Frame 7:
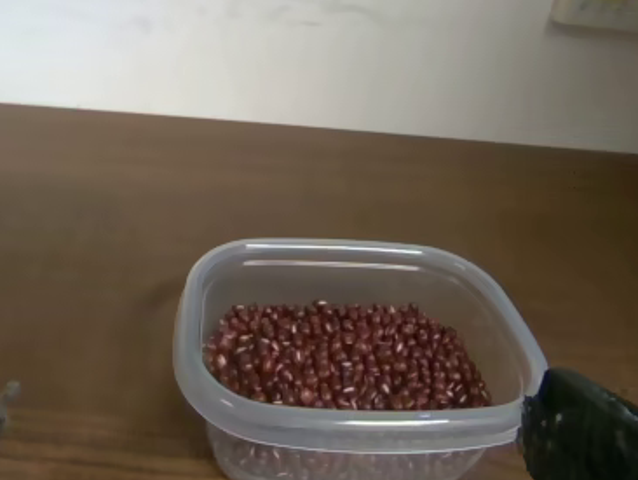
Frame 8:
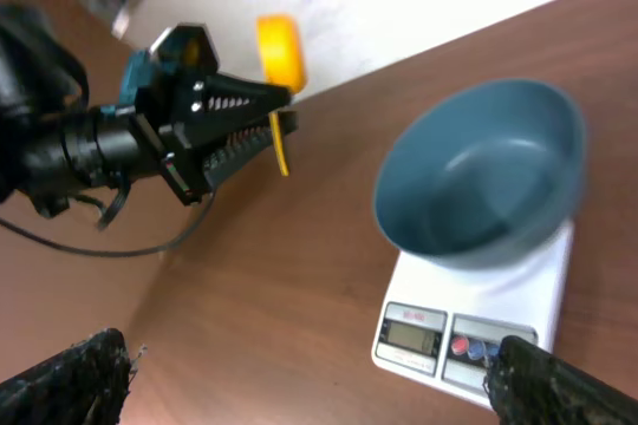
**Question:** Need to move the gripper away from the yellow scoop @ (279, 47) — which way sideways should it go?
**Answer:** Right.

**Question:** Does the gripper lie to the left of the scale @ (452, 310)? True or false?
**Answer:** True.

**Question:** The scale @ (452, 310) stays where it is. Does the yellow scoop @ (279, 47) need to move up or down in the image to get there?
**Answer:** Down.

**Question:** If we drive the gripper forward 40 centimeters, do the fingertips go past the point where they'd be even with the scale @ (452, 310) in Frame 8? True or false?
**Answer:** True.

